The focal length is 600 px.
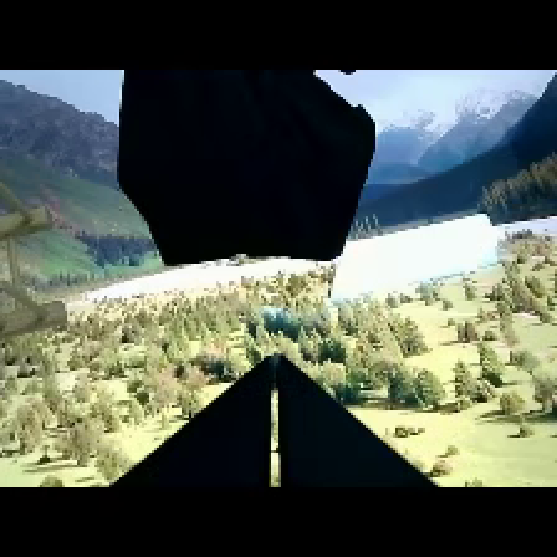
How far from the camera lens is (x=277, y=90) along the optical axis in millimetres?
513

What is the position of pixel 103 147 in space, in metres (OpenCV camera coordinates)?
(-0.171, -0.153, 0.649)

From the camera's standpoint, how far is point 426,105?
0.660 metres

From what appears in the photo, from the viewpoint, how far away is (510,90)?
2.189ft

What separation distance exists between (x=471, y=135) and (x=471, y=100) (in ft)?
0.151

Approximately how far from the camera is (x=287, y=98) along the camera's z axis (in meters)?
0.516

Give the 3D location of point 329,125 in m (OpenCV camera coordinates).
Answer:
(0.062, -0.145, 0.532)

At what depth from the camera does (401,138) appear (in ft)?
2.116

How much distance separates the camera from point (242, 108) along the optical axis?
49.0 cm

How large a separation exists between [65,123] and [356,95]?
1.062 ft

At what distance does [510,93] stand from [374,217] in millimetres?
227

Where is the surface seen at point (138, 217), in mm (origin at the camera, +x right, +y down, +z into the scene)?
(-126, -73, 615)

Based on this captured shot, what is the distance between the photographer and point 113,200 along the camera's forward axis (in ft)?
2.053

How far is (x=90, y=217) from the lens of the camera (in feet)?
2.033

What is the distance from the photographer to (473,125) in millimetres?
651

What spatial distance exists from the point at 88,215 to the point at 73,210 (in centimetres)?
1.8

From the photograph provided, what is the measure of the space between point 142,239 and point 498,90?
1.400ft

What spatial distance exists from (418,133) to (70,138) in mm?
381
